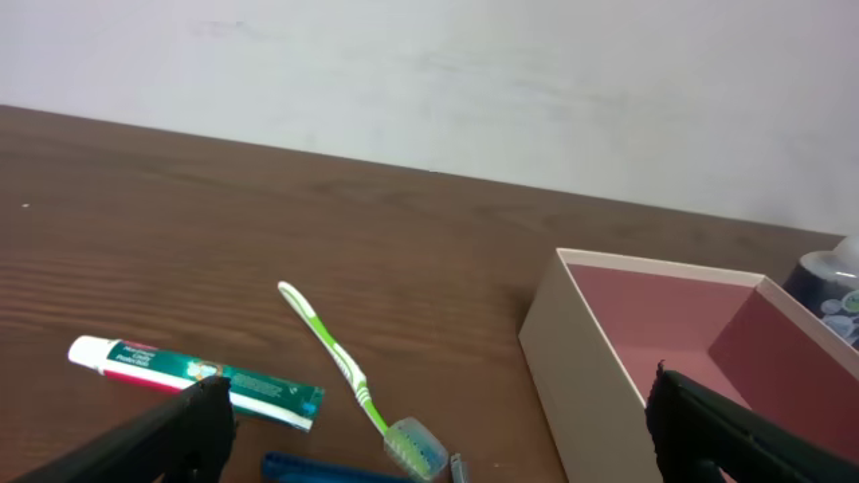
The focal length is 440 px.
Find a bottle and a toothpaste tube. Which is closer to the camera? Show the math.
Bottle: at (822, 283), depth ≈ 37.4 cm
Toothpaste tube: at (273, 397), depth ≈ 25.9 cm
Depths: 25.9 < 37.4
Answer: toothpaste tube
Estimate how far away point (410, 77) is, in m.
0.55
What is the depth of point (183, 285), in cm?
33.7
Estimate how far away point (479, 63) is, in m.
0.55
